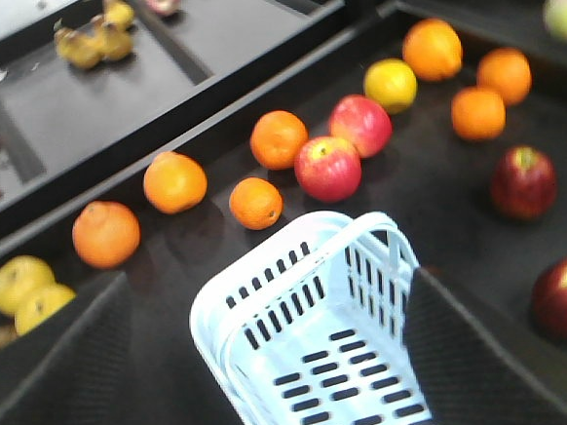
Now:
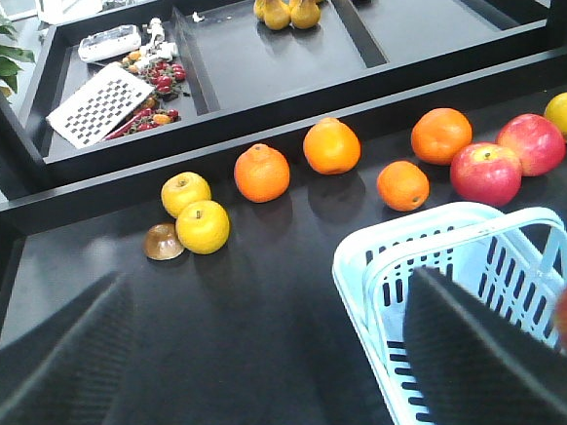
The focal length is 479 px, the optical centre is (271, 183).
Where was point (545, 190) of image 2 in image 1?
[385, 165]
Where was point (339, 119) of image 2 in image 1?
[175, 151]
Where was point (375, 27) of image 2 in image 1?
[191, 41]
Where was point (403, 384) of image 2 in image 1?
[303, 420]
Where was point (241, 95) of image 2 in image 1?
[67, 148]
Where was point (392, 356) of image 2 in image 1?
[286, 393]
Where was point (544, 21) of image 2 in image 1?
[341, 0]
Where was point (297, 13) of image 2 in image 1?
[106, 45]
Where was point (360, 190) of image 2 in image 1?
[218, 218]
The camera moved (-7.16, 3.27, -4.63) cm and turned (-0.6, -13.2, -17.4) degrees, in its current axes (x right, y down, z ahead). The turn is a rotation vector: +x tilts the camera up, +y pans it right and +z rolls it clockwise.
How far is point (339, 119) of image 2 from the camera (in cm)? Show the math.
Same point in image 1: (175, 151)
Lens distortion: small
Without the rotation = (175, 151) rotated by (0.6, 13.2, 17.4) degrees = (299, 136)
Parallax in x = 299 − 339 = -40 px
Pixels from centre = 299 − 271 = 28 px
Depth = (focal length × move right − pixels from centre × move ahead) / parallax = (479 × (-7.16) − 28 × (-4.63)) / (-40) = (-3429.64 − (-129.64)) / (-40) = -3300 / (-40) = 82.5 cm
